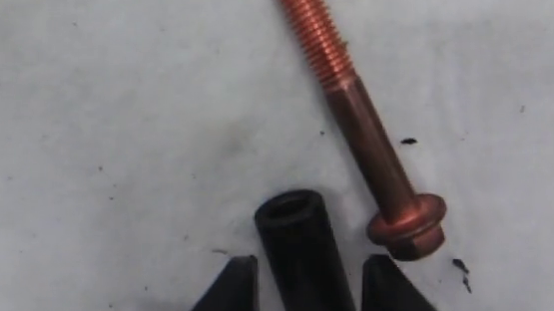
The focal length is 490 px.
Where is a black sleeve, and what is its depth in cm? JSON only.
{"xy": [303, 266], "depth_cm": 12.3}
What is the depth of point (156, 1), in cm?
11.5
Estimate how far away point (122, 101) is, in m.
0.122
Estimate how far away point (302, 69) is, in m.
0.122
